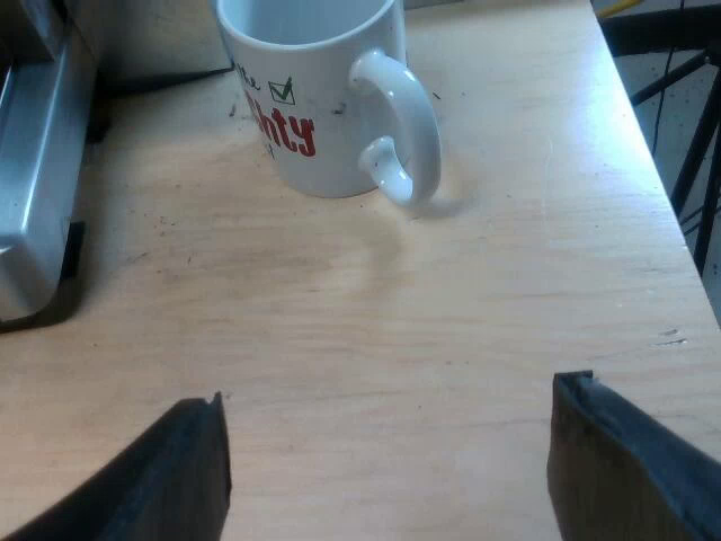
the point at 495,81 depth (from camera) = 39.5 cm.
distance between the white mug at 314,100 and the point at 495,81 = 13.8 cm.
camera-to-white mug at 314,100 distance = 30.1 cm.
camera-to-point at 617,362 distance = 29.3 cm.
